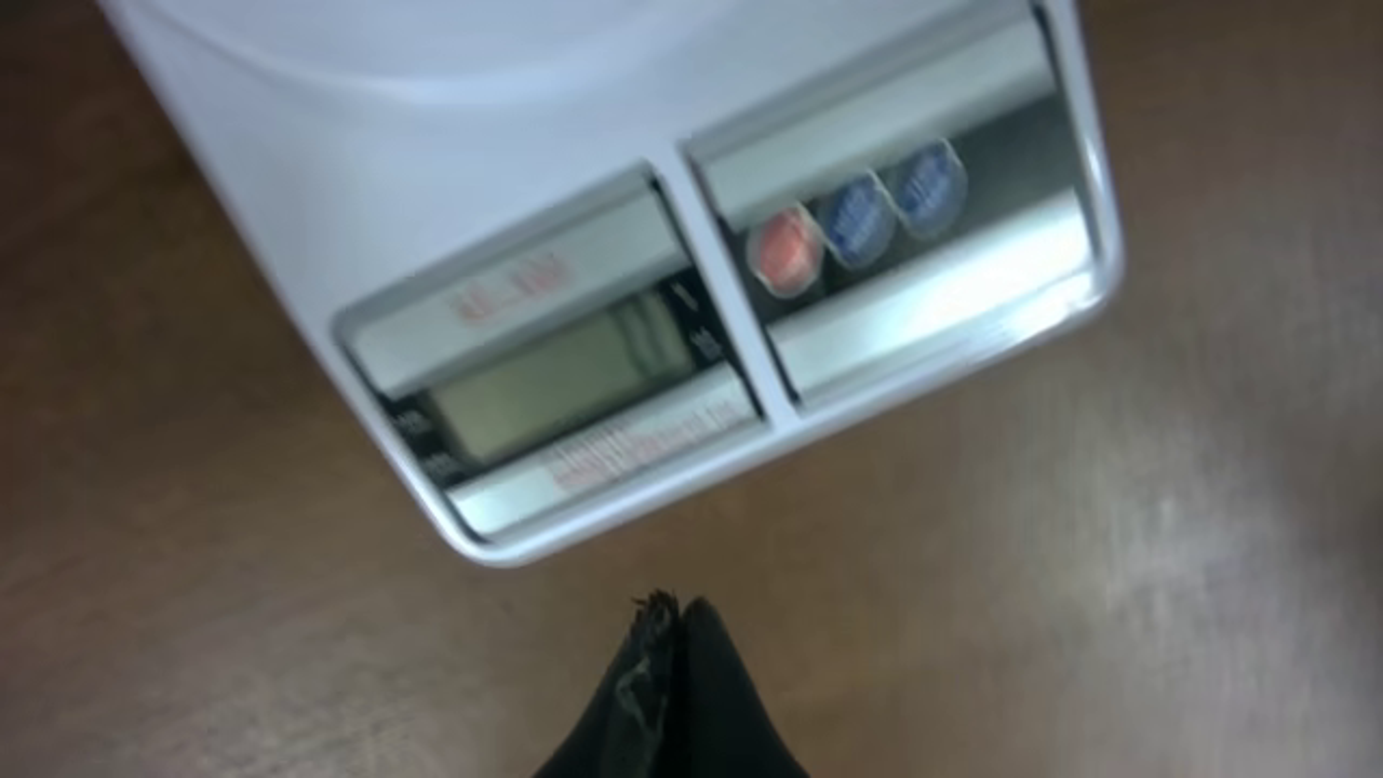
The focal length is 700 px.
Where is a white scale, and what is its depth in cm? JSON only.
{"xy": [645, 227], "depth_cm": 13.1}
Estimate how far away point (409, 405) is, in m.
0.138
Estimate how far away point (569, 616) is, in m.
0.172
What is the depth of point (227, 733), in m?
0.177
